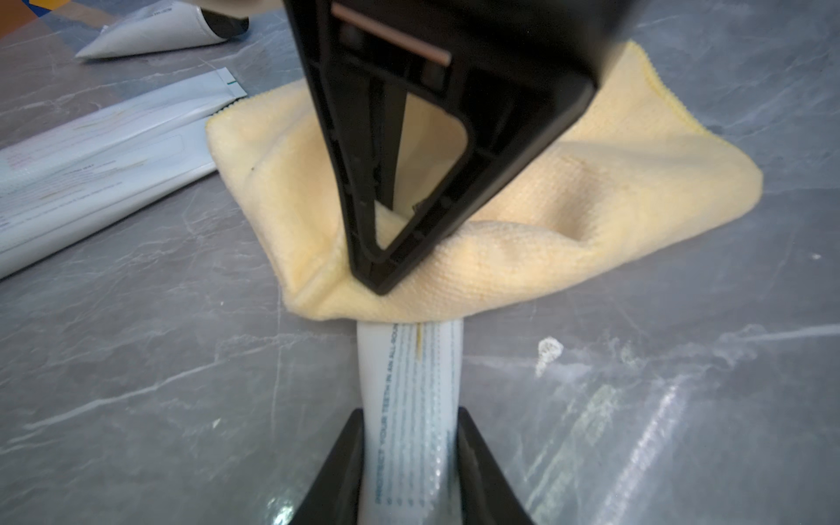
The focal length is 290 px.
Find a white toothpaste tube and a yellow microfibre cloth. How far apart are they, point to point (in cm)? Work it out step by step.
White toothpaste tube: at (409, 356), depth ≈ 9.8 cm
Yellow microfibre cloth: at (637, 181), depth ≈ 10.0 cm
Offset across the image ≈ 9.5 cm
Depth offset = 10.0 - 9.8 = 0.2 cm
Straight-line distance = √(offset across the image² + depth offset²) = √(9.5² + 0.2²) = 9.5 cm
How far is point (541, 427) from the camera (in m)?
0.098
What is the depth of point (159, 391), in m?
0.120
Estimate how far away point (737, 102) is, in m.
0.145
